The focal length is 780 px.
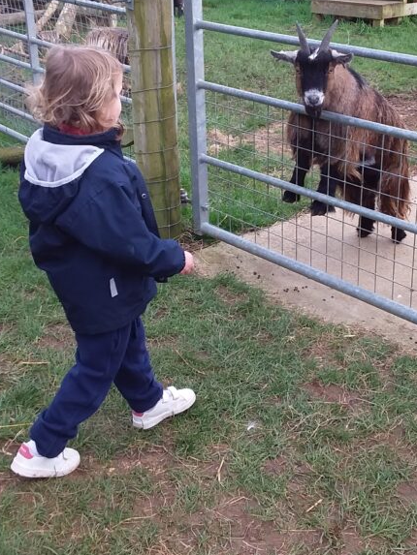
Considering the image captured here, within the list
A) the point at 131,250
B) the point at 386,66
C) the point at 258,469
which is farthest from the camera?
the point at 386,66

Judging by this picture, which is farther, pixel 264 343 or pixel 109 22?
pixel 109 22

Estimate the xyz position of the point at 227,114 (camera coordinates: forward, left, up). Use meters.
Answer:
(7.73, -0.19, 1.63)

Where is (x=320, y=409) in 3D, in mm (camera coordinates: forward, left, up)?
(3455, -498, -584)

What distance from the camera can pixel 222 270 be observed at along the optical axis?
4.70m

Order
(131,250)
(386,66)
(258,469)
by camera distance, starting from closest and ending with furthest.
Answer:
(131,250) < (258,469) < (386,66)

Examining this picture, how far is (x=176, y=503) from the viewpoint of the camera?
2.99 m

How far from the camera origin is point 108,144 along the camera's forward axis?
2.64 metres

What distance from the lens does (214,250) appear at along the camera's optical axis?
16.3 ft

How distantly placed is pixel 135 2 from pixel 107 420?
7.77 feet

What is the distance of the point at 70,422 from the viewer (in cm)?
300

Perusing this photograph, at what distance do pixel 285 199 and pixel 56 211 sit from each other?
237 cm

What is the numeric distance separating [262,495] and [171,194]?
238 centimetres

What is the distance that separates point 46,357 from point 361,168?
7.05 ft

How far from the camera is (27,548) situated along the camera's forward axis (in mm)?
2802

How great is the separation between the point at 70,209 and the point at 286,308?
1.96 meters

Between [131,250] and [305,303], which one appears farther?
[305,303]

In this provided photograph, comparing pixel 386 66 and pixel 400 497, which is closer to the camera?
pixel 400 497

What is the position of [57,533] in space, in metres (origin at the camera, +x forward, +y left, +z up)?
(2.88, 0.54, -0.92)

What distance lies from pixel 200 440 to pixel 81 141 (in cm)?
140

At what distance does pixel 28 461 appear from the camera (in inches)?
122

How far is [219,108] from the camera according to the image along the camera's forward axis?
816 cm

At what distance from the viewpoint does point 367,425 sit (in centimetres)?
333
